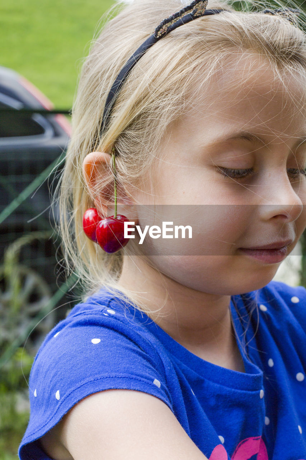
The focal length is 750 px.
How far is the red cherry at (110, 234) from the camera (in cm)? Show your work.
Opposite edges: (111, 216), (111, 253)
Real size ≈ 2.7 cm
Apparent size = 253 − 216 = 37 px
Distance from the camera = focal length × real size / apparent size = 750 × 2.7 / 37 = 54.7 cm
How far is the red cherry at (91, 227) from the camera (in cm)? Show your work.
Opposite edges: (94, 207), (88, 238)
Real size ≈ 2.4 cm
Apparent size = √((94 − 88)² + (238 − 207)²) = 32 px
Distance from the camera = focal length × real size / apparent size = 750 × 2.4 / 32 = 56.2 cm
